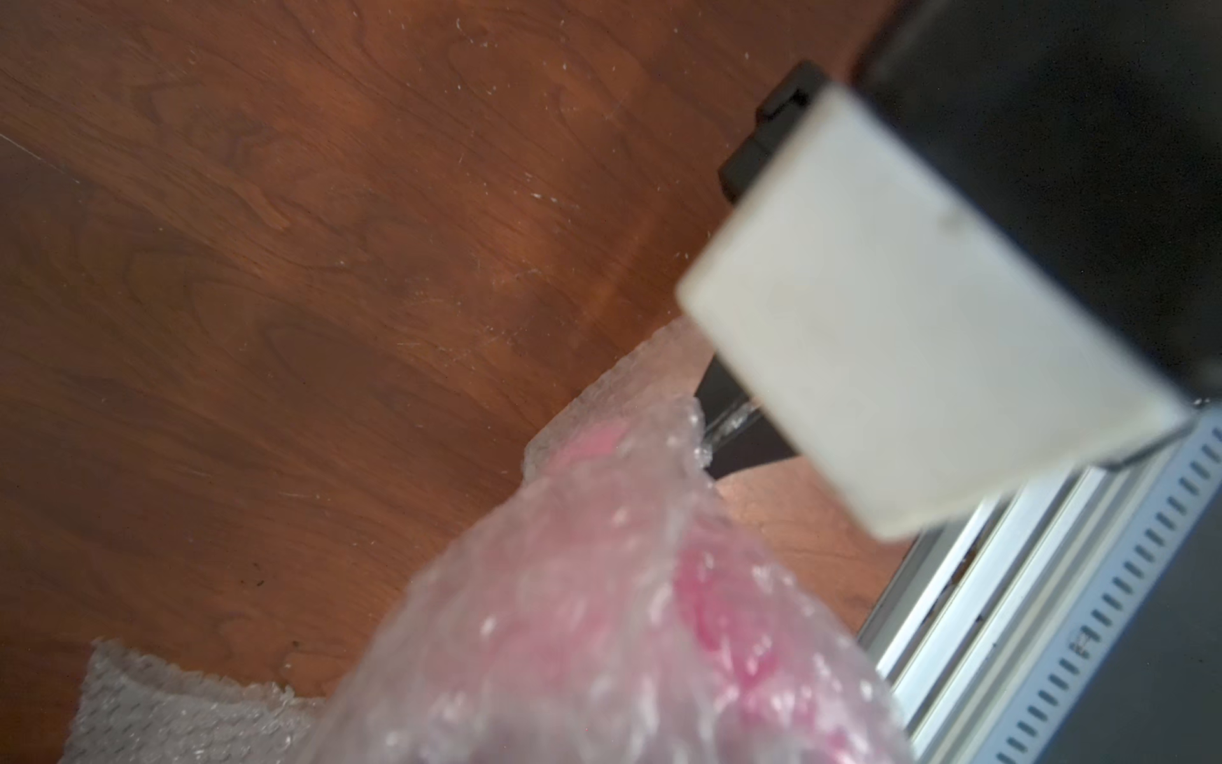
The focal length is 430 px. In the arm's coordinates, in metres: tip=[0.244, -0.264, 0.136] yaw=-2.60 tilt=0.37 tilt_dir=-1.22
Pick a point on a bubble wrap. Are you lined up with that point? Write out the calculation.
Bubble wrap: at (154, 714)
Where the gripper would land: (585, 472)
Error right in the image ≈ -0.211 m
Error up in the image ≈ -0.106 m
Image right, in the arm's axes = (cos(yaw), sin(yaw)) = (cos(-2.60), sin(-2.60)) = (-0.857, -0.516)
Image up, in the arm's axes = (-sin(yaw), cos(yaw)) = (0.516, -0.857)
Move = error right × image right + error up × image up = -0.211 × (-0.857, -0.516) + (-0.106) × (0.516, -0.857) = (0.126, 0.200) m
Goal = tip + move = (0.244, -0.264) + (0.126, 0.200) = (0.370, -0.064) m
Length of the move = √(0.126² + 0.200²) = 0.236 m
Lined up (within 0.02 m)? 0.236 ≥ 0.02, so no
